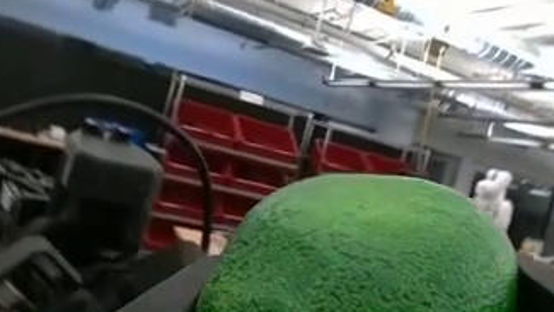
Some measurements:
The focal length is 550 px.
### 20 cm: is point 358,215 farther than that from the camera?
no

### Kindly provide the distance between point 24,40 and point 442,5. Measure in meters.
3.421 m

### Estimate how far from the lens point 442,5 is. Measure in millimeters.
4805 mm

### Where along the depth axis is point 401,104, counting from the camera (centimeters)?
548.3 cm

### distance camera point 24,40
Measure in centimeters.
428.6 cm

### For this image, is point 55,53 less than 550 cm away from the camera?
yes

